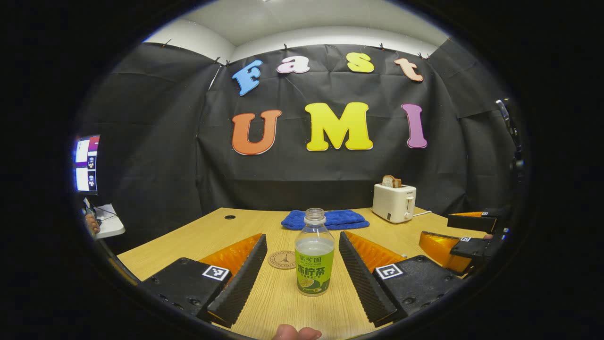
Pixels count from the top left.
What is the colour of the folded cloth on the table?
Blue
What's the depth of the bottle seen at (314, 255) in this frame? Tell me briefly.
Around 15.9 centimeters.
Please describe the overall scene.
A wide-angle view shows a light wooden table bearing several objects, including a labelled bottle, a cloth and a toaster, with black and orange gripper fingers in the foreground. Behind the table, a dark curtain displays large colourful letters that spell "Fast UMI". A lit screen is partly visible at the left edge.
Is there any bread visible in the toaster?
Yes, bread is visible at the top of the toaster.
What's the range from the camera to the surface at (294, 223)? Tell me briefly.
Estimated at 51.0 centimeters.
